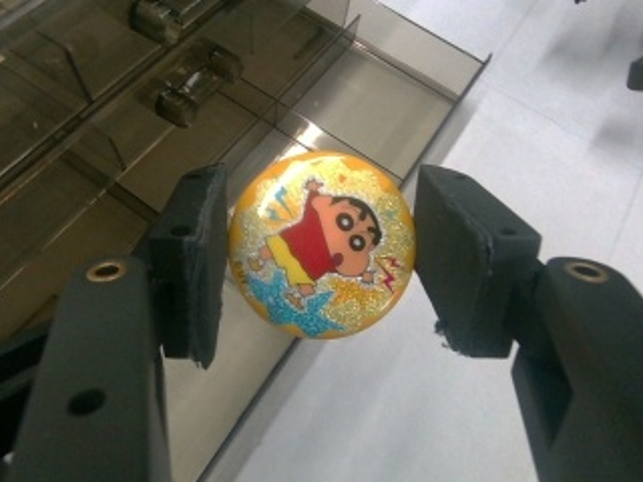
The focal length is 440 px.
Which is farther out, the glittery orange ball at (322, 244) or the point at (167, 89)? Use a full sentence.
Given the glittery orange ball at (322, 244) and the point at (167, 89), the farther one from the lens is the point at (167, 89).

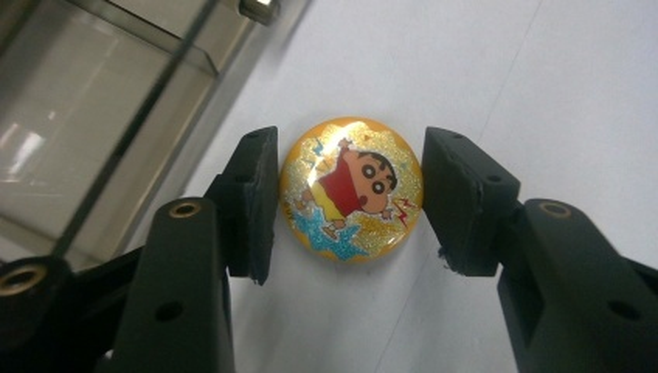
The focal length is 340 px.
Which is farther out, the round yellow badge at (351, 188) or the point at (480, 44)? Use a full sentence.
Given the round yellow badge at (351, 188) and the point at (480, 44), the farther one from the lens is the point at (480, 44).

